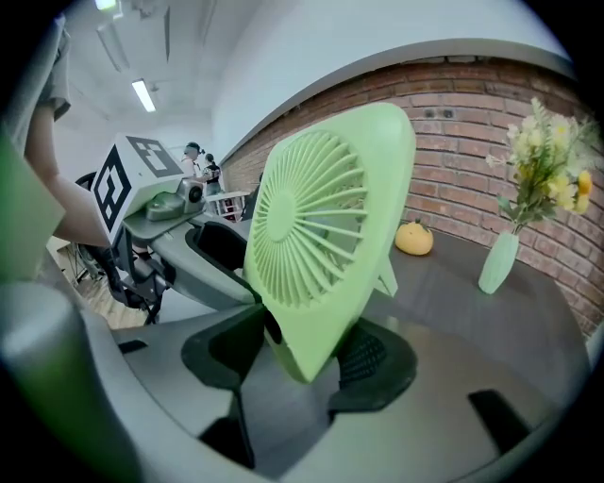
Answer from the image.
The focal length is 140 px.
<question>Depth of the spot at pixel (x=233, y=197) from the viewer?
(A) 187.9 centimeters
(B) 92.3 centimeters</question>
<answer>A</answer>
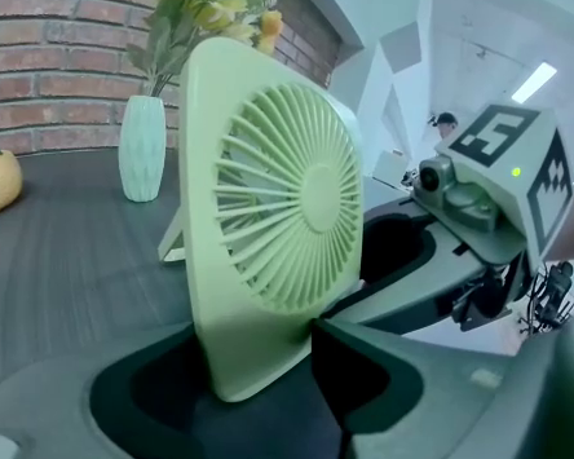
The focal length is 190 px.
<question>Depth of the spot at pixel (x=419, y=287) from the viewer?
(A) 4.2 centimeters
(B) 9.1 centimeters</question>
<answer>B</answer>
